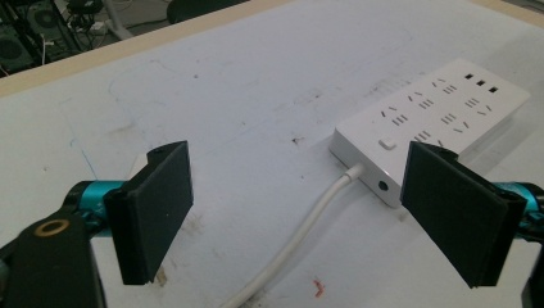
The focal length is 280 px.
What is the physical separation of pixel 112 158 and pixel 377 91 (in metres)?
0.30

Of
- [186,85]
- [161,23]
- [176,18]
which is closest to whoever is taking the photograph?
[186,85]

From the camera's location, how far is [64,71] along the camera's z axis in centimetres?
35.8

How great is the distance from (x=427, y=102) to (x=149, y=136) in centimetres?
28.3

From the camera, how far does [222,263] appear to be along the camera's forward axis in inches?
8.02

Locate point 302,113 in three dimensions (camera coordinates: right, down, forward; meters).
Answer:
(0.033, -0.045, 0.308)

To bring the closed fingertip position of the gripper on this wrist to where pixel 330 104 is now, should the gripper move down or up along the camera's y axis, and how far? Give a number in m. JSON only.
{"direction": "up", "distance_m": 0.064}

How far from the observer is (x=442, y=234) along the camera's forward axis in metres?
0.08

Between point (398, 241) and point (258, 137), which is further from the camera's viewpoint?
point (258, 137)

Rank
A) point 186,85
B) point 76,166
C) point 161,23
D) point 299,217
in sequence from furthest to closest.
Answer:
point 161,23
point 186,85
point 76,166
point 299,217

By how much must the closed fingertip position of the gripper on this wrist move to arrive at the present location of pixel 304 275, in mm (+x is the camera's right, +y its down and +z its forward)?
(14, 80, 86)

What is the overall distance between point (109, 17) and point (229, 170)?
181.4 cm

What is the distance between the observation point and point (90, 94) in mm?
318

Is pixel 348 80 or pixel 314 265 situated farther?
pixel 348 80

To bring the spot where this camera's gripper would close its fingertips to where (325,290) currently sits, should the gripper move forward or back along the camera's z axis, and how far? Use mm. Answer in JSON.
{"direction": "forward", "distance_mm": 80}

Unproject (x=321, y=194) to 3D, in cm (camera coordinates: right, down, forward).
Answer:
(4.3, 3.5, 24.3)

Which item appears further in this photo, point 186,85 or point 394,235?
point 186,85

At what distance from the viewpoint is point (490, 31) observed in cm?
45.0

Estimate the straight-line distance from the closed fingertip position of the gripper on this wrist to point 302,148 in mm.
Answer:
165

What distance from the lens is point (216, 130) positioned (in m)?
0.29

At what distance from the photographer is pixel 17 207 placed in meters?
0.23

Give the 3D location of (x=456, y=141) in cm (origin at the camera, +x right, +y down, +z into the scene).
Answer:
(16.5, -1.1, 24.8)

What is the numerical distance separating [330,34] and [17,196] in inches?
16.55

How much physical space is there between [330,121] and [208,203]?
0.509 ft

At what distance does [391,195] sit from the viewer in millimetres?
228

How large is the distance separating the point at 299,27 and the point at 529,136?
325 mm

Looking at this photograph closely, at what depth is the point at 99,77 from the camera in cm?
33.9
